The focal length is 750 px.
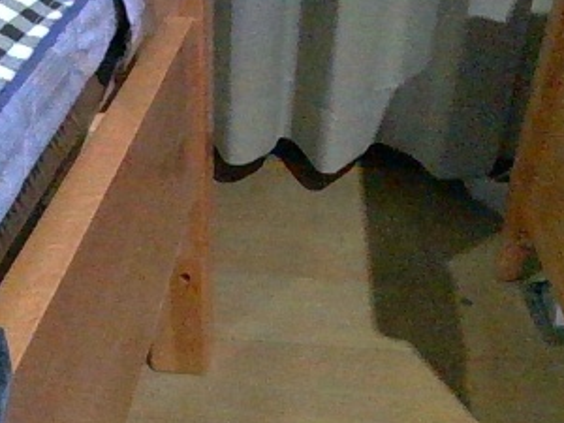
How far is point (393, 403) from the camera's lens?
0.780m

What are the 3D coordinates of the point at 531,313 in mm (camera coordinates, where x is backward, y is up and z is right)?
(-910, -120, 295)

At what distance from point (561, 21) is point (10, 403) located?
691mm

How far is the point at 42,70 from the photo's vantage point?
0.328m

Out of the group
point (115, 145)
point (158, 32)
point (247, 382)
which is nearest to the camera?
point (115, 145)

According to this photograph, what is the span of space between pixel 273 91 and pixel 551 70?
15.81 inches

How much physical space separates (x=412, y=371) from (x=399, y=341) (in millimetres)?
48

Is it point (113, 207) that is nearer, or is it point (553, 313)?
point (113, 207)

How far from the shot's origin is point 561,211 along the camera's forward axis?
77.4cm

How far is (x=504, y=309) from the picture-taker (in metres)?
0.911

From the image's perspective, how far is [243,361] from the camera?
820 mm

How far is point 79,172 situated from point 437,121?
2.560ft

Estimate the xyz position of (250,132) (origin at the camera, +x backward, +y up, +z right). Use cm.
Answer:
(-108.4, 11.4, -4.6)

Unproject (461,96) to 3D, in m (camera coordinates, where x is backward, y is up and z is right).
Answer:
(-1.037, 0.157, 0.244)

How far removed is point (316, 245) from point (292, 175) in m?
0.190

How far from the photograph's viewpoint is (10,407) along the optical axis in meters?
0.252

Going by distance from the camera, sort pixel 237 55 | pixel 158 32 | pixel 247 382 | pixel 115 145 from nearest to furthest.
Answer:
1. pixel 115 145
2. pixel 158 32
3. pixel 247 382
4. pixel 237 55

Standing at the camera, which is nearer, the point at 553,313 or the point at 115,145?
the point at 115,145

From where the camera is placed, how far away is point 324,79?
1.042m

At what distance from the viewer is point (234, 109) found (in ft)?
3.407

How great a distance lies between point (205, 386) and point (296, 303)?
0.169 meters

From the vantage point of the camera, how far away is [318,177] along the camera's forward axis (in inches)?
46.00
